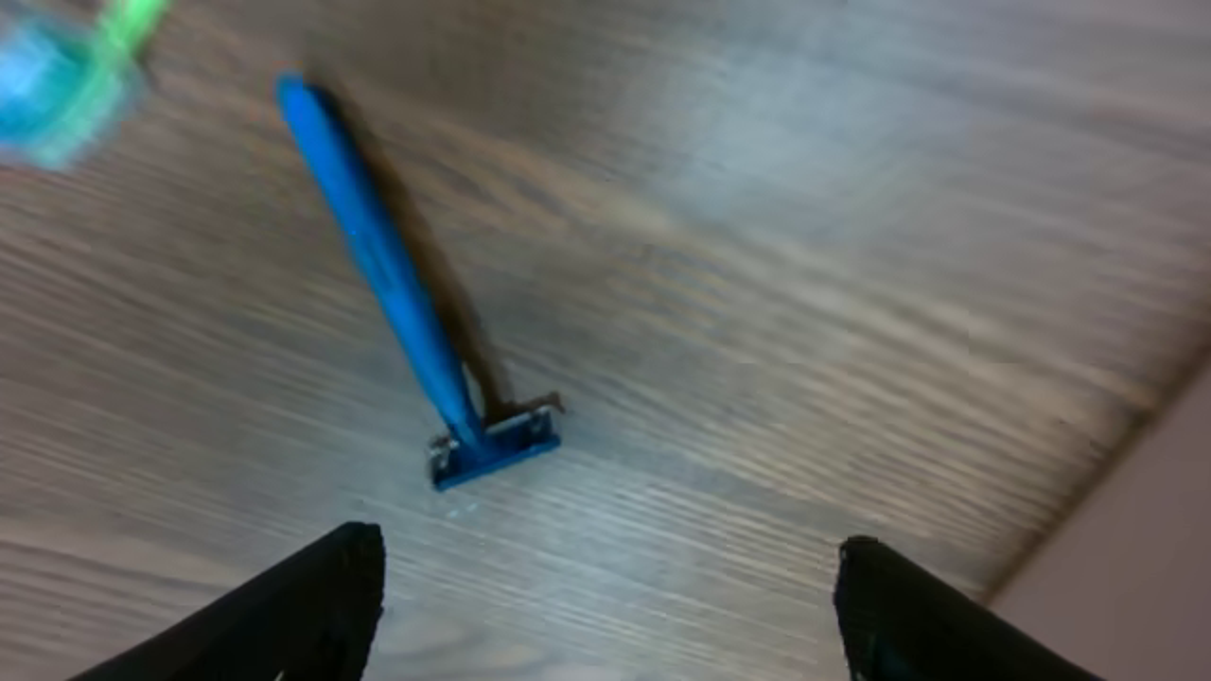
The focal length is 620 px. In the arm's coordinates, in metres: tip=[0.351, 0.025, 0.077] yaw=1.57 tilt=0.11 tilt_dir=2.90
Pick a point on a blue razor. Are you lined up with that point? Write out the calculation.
Blue razor: at (477, 451)
Going straight down, the gripper lands at: (596, 356)
Offset right in the picture ~ -0.033 m
Offset up in the picture ~ -0.022 m
Picture right, in the arm's axes = (cos(yaw), sin(yaw)) = (cos(1.57), sin(1.57)) = (0.001, 1.000)
Picture up, in the arm's axes = (-sin(yaw), cos(yaw)) = (-1.000, 0.001)
Move = offset right * picture right + offset up * picture up = -0.033 * (0.001, 1.000) + (-0.022) * (-1.000, 0.001) = (0.022, -0.033) m
New position = tip + move = (0.351, 0.025) + (0.022, -0.033) = (0.373, -0.008) m
Distance to move = sqrt(0.022**2 + (-0.033)**2) = 0.040 m
Lined up (within 0.02 m)? 0.040 >= 0.02, so no
